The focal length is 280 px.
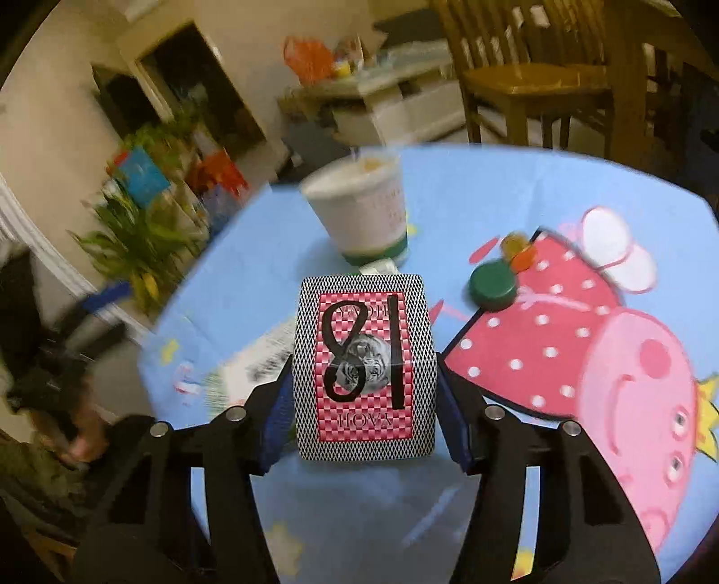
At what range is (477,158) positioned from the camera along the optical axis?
9.60 inches

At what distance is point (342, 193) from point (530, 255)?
0.125 metres

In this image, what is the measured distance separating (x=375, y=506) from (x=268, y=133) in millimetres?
3407

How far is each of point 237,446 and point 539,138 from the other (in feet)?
4.774

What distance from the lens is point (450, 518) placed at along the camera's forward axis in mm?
91

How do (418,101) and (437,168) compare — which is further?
(418,101)

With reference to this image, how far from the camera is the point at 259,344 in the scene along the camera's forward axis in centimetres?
17.0

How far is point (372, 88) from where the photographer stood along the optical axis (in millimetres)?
943

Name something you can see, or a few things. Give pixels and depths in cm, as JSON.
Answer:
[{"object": "green bottle cap", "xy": [493, 286], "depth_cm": 14.6}, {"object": "blue cartoon tablecloth", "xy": [472, 189], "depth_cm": 21.8}, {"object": "paper cup", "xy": [360, 211], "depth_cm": 15.9}, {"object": "card box", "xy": [365, 369], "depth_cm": 10.1}]

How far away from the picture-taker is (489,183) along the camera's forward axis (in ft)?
0.705

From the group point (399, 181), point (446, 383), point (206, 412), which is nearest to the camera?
point (446, 383)

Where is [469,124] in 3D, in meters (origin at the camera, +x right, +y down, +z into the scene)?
(0.393, -0.609, 0.839)

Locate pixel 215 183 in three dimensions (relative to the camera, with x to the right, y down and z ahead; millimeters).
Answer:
(-1035, -736, 1624)

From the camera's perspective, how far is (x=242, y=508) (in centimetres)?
4.1

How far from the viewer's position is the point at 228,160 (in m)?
1.692

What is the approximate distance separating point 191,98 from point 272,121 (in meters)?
1.114

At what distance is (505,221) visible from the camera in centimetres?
18.4

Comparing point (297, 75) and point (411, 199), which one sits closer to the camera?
point (411, 199)
